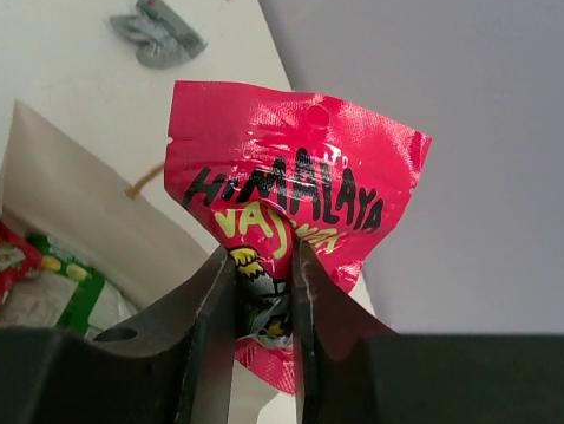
Operator: Which is closer to the camera if you compare the bagged silvery packet located at [33, 304] and the spot at pixel [296, 234]?
Robot: The spot at pixel [296, 234]
Operator: How much deeper does the spot at pixel [328, 89] sit in the image than the bagged green packet located at [76, 268]?
Robot: 7.5 inches
Operator: The spot at pixel [248, 132] and the spot at pixel [439, 260]: which of them is farther from the lens?
Robot: The spot at pixel [439, 260]
Operator: Find out if the spot at pixel [228, 57] is farther than 10 inches from the camera
Robot: Yes
Operator: Of the spot at pixel [172, 49] and the spot at pixel [323, 158], which is a longer way from the camera?
Robot: The spot at pixel [172, 49]
